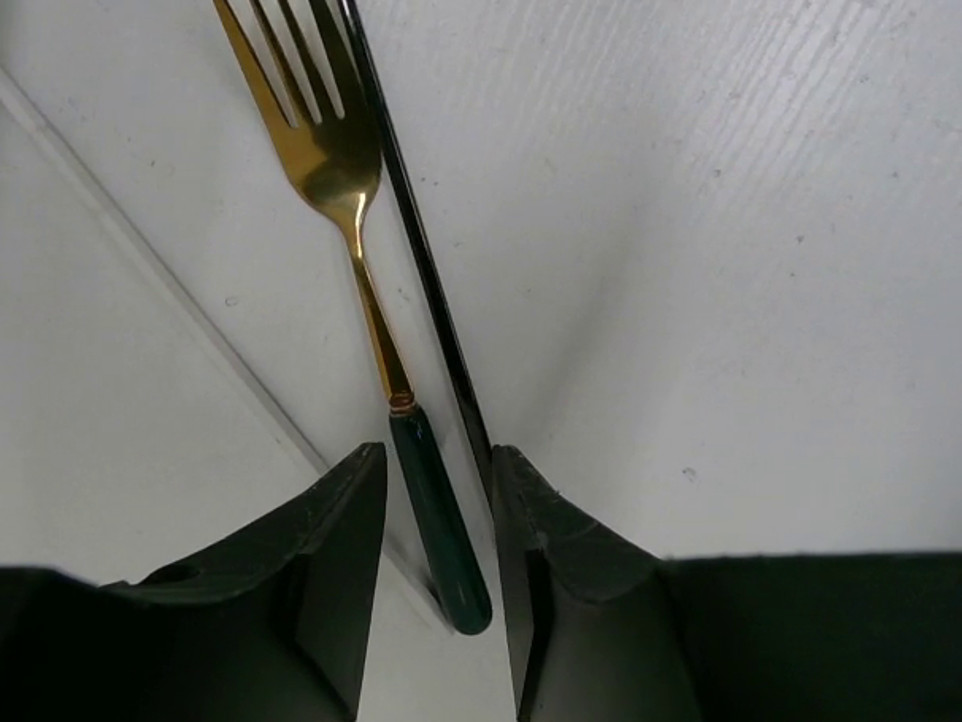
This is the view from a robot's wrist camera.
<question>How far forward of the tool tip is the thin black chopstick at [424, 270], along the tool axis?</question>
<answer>around 1.7 in</answer>
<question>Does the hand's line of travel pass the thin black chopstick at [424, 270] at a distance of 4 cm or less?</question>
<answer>yes</answer>
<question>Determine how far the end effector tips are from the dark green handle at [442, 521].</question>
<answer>around 1.6 in</answer>
